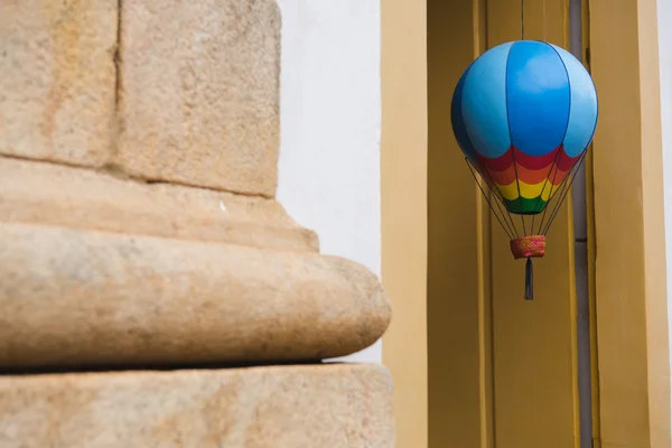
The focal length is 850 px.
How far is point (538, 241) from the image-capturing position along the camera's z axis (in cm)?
252

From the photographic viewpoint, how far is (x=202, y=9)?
1043mm

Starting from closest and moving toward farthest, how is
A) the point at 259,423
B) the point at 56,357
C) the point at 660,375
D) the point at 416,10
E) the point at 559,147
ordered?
the point at 56,357 → the point at 259,423 → the point at 416,10 → the point at 559,147 → the point at 660,375

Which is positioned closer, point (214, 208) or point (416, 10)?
point (214, 208)

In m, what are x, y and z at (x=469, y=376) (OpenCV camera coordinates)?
(0.48, 0.55, 3.08)

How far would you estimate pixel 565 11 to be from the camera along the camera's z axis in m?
3.08

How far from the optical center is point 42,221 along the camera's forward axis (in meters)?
0.82

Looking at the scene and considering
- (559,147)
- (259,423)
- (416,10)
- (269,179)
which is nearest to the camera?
(259,423)

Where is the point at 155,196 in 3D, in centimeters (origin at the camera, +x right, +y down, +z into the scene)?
(-21, -3, 96)

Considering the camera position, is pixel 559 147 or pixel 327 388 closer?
pixel 327 388

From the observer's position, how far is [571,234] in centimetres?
302

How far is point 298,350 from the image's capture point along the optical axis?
3.25 ft

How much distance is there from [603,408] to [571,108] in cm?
116

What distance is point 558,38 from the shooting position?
3078mm

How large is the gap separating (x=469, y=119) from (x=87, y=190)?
164cm

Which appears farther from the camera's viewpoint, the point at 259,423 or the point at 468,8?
the point at 468,8

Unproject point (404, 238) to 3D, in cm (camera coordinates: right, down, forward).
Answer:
(13, 3, 165)

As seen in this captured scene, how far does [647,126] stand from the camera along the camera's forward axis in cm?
296

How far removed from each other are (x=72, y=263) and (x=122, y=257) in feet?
0.18

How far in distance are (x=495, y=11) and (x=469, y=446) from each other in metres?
1.59

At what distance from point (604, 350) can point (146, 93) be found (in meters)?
2.33

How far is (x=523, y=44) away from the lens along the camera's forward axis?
7.91 feet

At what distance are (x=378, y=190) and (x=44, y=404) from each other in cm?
91
